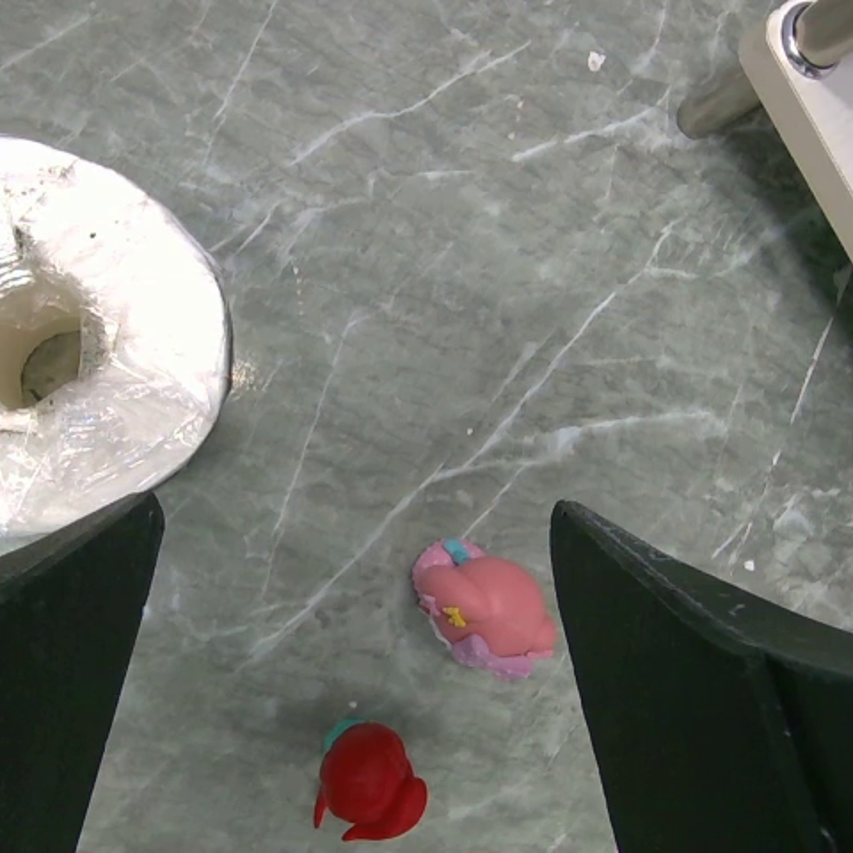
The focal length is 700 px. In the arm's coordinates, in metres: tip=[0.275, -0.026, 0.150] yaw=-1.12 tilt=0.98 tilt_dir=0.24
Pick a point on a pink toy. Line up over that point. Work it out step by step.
Pink toy: at (482, 603)
Where the gripper would land: (261, 495)
Gap right in the image ≈ 0.072 m
Gap up in the image ≈ -0.036 m
Image right, in the arm's axes = (cos(yaw), sin(yaw)) = (cos(-1.12), sin(-1.12)) = (0.436, -0.900)
Image up, in the arm's axes = (-sin(yaw), cos(yaw)) = (0.900, 0.436)
Move = gap right × image right + gap up × image up = 0.072 × (0.436, -0.900) + (-0.036) × (0.900, 0.436) = (-0.001, -0.080) m
Goal = tip + move = (0.275, -0.026) + (-0.001, -0.080) = (0.274, -0.106) m
Length of the move = √((-0.001)² + (-0.080)²) = 0.080 m
Lined up already (within 0.02 m)? 0.080 ≥ 0.02, so no
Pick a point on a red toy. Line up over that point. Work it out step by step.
Red toy: at (372, 789)
Where the gripper would land: (261, 495)
Gap right in the image ≈ 0.035 m
Gap up in the image ≈ -0.102 m
Image right, in the arm's axes = (cos(yaw), sin(yaw)) = (cos(-1.12), sin(-1.12)) = (0.436, -0.900)
Image up, in the arm's axes = (-sin(yaw), cos(yaw)) = (0.900, 0.436)
Move = gap right × image right + gap up × image up = 0.035 × (0.436, -0.900) + (-0.102) × (0.900, 0.436) = (-0.077, -0.076) m
Goal = tip + move = (0.275, -0.026) + (-0.077, -0.076) = (0.198, -0.102) m
Length of the move = √((-0.077)² + (-0.076)²) = 0.108 m
Lined up already (within 0.02 m)? 0.108 ≥ 0.02, so no
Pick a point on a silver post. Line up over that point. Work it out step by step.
Silver post: at (834, 27)
Where the gripper would land: (261, 495)
Gap right in the image ≈ 0.202 m
Gap up in the image ≈ 0.185 m
Image right, in the arm's axes = (cos(yaw), sin(yaw)) = (cos(-1.12), sin(-1.12)) = (0.436, -0.900)
Image up, in the arm's axes = (-sin(yaw), cos(yaw)) = (0.900, 0.436)
Move = gap right × image right + gap up × image up = 0.202 × (0.436, -0.900) + 0.185 × (0.900, 0.436) = (0.255, -0.101) m
Goal = tip + move = (0.275, -0.026) + (0.255, -0.101) = (0.530, -0.127) m
Length of the move = √(0.255² + (-0.101)²) = 0.274 m
Lined up already (within 0.02 m)? 0.274 ≥ 0.02, so no
